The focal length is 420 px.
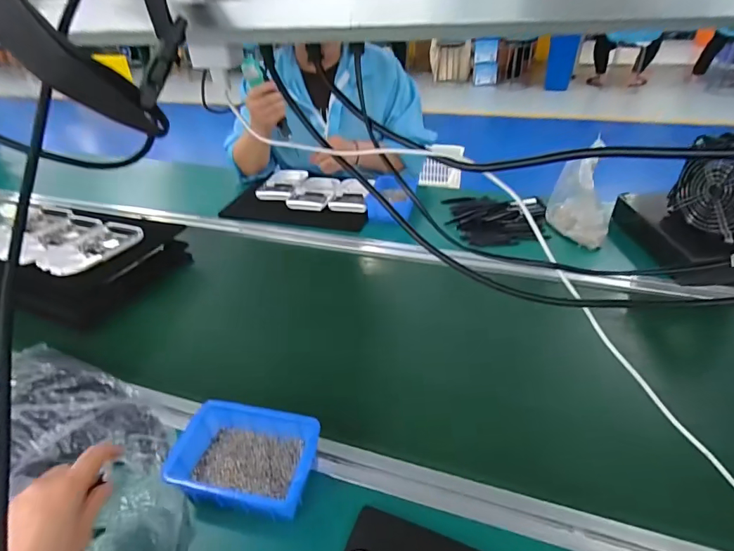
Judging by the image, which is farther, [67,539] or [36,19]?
[67,539]

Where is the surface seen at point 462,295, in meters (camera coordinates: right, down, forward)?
(0.169, 0.035, 0.739)

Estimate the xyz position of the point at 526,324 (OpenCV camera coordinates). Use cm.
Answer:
(25.1, 7.7, 66.2)

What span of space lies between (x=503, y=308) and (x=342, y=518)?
404 mm

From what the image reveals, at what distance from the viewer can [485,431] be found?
2.260 feet

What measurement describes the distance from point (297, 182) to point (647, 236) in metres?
0.78

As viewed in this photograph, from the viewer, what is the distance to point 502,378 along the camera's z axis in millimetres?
682

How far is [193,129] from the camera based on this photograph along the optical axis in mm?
1006

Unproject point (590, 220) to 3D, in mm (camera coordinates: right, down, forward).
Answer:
(415, -103, 781)

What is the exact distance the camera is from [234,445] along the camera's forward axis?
0.49 meters

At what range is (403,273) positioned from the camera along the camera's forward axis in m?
0.79

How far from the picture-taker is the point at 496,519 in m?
0.44

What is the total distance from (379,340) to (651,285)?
1.596ft

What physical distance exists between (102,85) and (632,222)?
0.91 meters

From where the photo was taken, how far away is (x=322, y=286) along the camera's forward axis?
2.726ft

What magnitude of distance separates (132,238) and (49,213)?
25.2cm

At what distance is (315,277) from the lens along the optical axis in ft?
2.72

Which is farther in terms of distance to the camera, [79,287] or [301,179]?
[301,179]

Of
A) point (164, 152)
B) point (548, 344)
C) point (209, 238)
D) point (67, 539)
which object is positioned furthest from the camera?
point (164, 152)

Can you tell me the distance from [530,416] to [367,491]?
1.017ft

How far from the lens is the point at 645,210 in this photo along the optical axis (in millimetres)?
807

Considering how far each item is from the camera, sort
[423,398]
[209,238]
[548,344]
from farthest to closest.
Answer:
[209,238] > [423,398] > [548,344]
